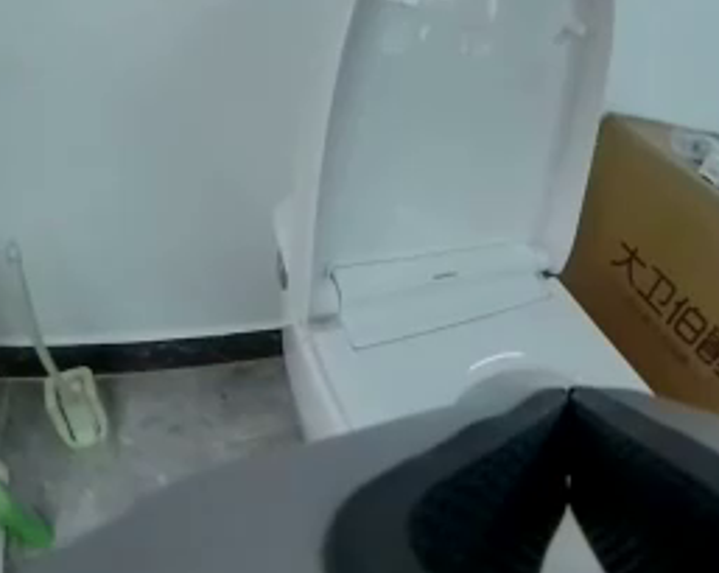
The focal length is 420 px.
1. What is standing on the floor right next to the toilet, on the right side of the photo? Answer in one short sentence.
A brown cardboard box with dark Chinese characters on it is next to the toilet.
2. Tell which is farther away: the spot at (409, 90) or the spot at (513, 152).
spot at (513, 152)
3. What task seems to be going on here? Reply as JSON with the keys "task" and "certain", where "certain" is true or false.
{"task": "possibly opening or closing the toilet lid, or cleaning the toilet", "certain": false}
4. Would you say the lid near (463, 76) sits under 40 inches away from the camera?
Yes.
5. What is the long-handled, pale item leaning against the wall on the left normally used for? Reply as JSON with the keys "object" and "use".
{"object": "pale long-handled tool that looks like a cleaning brush or scoop", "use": "probably cleaning"}
